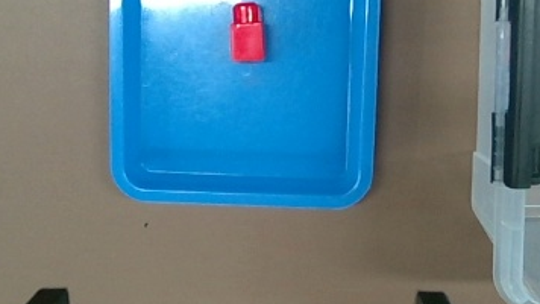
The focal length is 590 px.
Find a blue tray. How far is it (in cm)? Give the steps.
Pixel: (131, 37)
Edge pixels: (110, 32), (380, 38)
Span in pixels = √((380 − 110)² + (38 − 32)²) = 270 px
Real span ≈ 26.6 cm
Depth = focal length × real span ÷ span in pixels = 590 × 26.6 ÷ 270 = 58.1 cm
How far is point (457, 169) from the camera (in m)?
0.611
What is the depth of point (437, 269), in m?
0.624
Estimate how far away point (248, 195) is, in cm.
59.9
